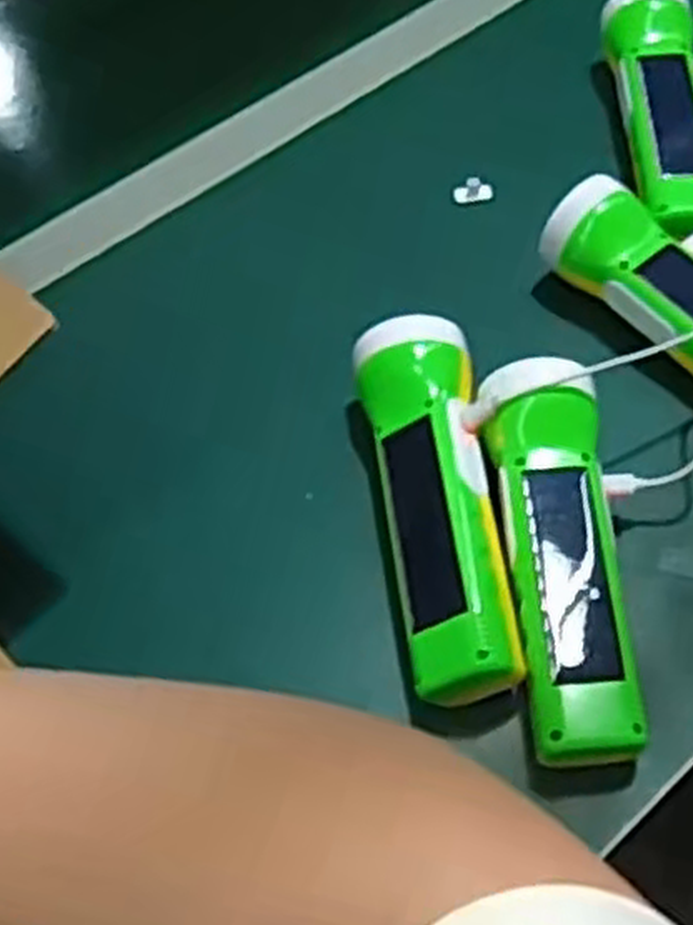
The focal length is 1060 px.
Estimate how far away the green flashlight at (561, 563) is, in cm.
44.0
